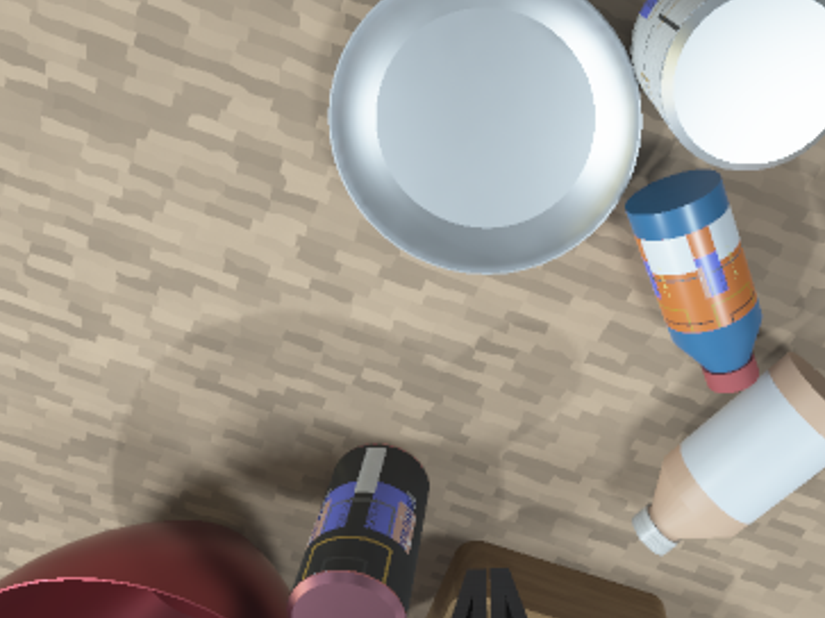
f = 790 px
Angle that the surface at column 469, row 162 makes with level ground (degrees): 0 degrees
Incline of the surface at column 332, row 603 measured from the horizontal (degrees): 0 degrees
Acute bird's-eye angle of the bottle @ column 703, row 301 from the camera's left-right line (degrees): 65 degrees
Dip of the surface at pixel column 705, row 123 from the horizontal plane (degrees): 0 degrees
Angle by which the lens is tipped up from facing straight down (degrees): 27 degrees
